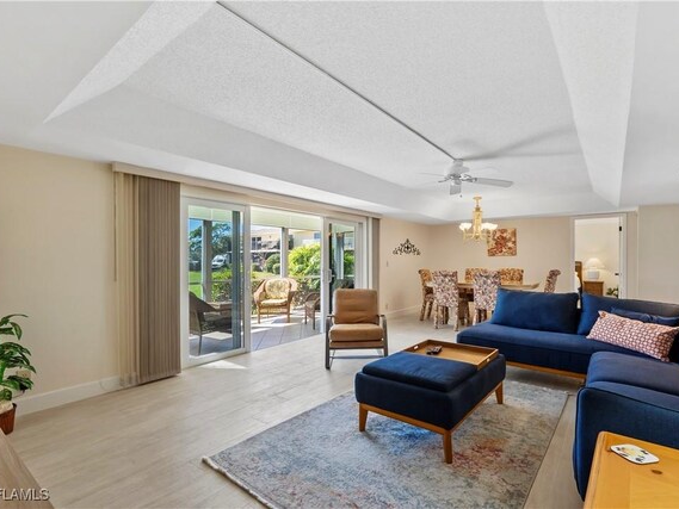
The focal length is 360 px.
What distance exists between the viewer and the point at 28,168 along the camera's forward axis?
9.85 ft

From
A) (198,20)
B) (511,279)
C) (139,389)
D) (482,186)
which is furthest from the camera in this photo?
(511,279)

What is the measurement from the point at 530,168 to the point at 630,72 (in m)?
3.29

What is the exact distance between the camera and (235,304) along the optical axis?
4747 millimetres

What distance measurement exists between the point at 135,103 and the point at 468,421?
3486 mm

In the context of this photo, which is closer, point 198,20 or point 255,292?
point 198,20

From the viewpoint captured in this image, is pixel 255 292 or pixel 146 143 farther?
pixel 255 292

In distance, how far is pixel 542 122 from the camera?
10.1 ft

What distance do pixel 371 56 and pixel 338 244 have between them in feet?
14.9

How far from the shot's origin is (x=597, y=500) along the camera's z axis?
1.01 meters

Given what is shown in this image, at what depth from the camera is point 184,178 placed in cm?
389

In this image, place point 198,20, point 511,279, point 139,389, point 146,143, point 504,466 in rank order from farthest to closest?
point 511,279
point 139,389
point 146,143
point 504,466
point 198,20

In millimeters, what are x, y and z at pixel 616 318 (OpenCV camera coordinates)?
(2593, 603, 3341)

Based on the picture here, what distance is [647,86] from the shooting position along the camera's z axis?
1.73 meters

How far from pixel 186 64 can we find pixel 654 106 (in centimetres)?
271

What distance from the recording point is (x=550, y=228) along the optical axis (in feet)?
23.7

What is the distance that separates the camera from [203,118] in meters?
3.18

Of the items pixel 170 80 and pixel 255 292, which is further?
pixel 255 292

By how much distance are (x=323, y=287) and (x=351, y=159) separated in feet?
8.19

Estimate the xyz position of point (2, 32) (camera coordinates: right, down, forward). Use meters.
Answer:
(-1.33, -0.88, 1.48)

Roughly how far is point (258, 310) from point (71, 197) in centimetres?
418

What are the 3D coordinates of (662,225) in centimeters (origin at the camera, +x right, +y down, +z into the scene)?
(520, -46, 572)

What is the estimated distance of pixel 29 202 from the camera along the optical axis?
3.01 m
